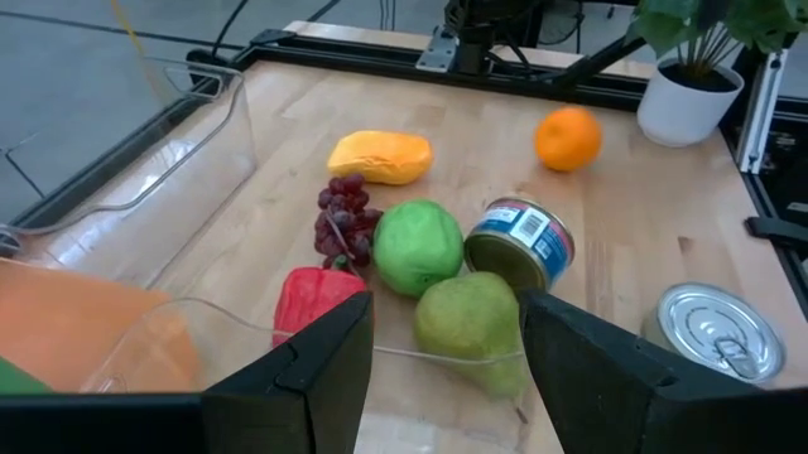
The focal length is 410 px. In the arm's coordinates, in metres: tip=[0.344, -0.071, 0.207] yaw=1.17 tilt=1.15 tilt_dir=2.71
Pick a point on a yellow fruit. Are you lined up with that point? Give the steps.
Yellow fruit: pixel (383, 155)
Spot straight below the gripper: below the image
Offset right in the image ≈ -0.027 m
Offset up in the image ≈ 0.307 m
Image right, in the arm's axes = (cos(yaw), sin(yaw)) = (cos(1.17), sin(1.17)) = (0.390, 0.921)
Image up, in the arm's axes = (-sin(yaw), cos(yaw)) = (-0.921, 0.390)
Move = offset right × image right + offset up × image up = -0.027 × (0.390, 0.921) + 0.307 × (-0.921, 0.390) = (-0.293, 0.095) m
Target = tip + move = (0.344, -0.071) + (-0.293, 0.095) = (0.051, 0.024) m
Distance to move = √((-0.293)² + 0.095²) = 0.308 m
Lined up (within 0.02 m)? 0.308 ≥ 0.02, so no
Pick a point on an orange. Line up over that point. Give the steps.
Orange: pixel (568, 131)
Spot straight below the gripper: below the image
Offset right in the image ≈ 0.179 m
Offset up in the image ≈ 0.336 m
Image right, in the arm's axes = (cos(yaw), sin(yaw)) = (cos(1.17), sin(1.17)) = (0.390, 0.921)
Image up, in the arm's axes = (-sin(yaw), cos(yaw)) = (-0.921, 0.390)
Move = offset right × image right + offset up × image up = 0.179 × (0.390, 0.921) + 0.336 × (-0.921, 0.390) = (-0.240, 0.296) m
Target = tip + move = (0.344, -0.071) + (-0.240, 0.296) = (0.104, 0.225) m
Distance to move = √((-0.240)² + 0.296²) = 0.381 m
Lined up already (within 0.02 m)? 0.381 ≥ 0.02, so no
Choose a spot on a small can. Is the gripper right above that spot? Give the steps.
Small can: pixel (520, 246)
Spot straight below the gripper: below the image
Offset right in the image ≈ 0.083 m
Offset up in the image ≈ 0.146 m
Image right, in the arm's axes = (cos(yaw), sin(yaw)) = (cos(1.17), sin(1.17)) = (0.390, 0.921)
Image up, in the arm's axes = (-sin(yaw), cos(yaw)) = (-0.921, 0.390)
Move = offset right × image right + offset up × image up = 0.083 × (0.390, 0.921) + 0.146 × (-0.921, 0.390) = (-0.102, 0.133) m
Target = tip + move = (0.344, -0.071) + (-0.102, 0.133) = (0.242, 0.062) m
Distance to move = √((-0.102)² + 0.133²) = 0.168 m
Lined up (within 0.02 m)? 0.168 ≥ 0.02, so no
